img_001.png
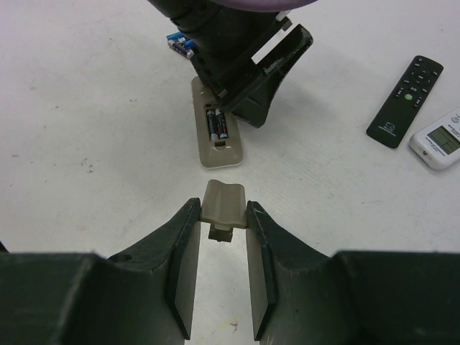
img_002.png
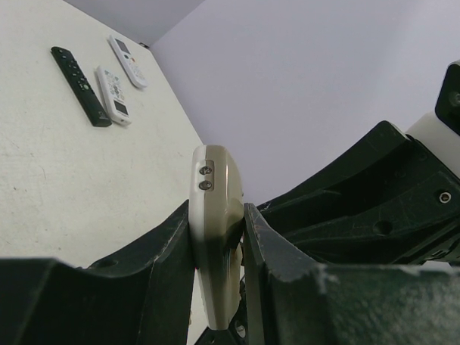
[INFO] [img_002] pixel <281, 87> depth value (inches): 33.1
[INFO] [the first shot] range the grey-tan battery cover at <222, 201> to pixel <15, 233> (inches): 10.8
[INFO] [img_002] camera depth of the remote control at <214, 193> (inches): 4.6
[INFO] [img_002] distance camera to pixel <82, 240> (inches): 13.9
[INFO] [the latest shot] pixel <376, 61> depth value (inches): 30.1
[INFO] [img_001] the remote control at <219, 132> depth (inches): 12.8
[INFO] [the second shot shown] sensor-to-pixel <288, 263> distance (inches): 2.9
